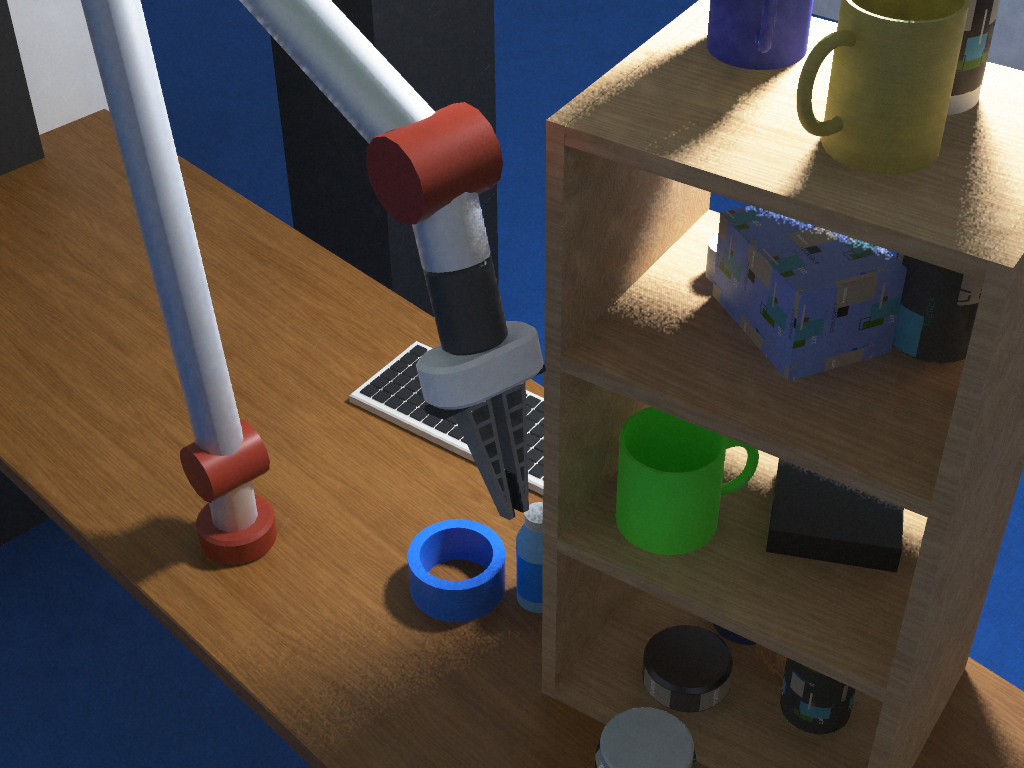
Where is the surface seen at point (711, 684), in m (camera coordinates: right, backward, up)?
(0.187, -1.383, -0.282)

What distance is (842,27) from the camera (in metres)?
0.95

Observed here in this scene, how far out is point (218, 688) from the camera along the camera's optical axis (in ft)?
7.50

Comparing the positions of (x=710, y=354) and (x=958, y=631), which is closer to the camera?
(x=710, y=354)

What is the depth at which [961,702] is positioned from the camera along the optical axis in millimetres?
1426

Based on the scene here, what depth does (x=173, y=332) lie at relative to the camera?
1418 millimetres

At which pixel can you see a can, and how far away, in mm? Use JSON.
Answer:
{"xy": [687, 668], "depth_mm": 1397}

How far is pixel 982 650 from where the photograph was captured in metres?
2.33

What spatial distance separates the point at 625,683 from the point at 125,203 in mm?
1112

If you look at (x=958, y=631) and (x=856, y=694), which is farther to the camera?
(x=856, y=694)

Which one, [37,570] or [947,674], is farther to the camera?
[37,570]

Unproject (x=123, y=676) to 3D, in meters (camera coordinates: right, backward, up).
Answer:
(-0.607, -2.304, -0.457)

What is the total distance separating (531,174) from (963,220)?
8.360 feet

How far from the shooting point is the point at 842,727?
1.38m

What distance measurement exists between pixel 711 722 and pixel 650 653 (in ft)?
0.28

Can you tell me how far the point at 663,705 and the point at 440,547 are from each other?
0.987 feet

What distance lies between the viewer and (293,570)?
1.57 meters

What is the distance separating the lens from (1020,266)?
0.92 meters
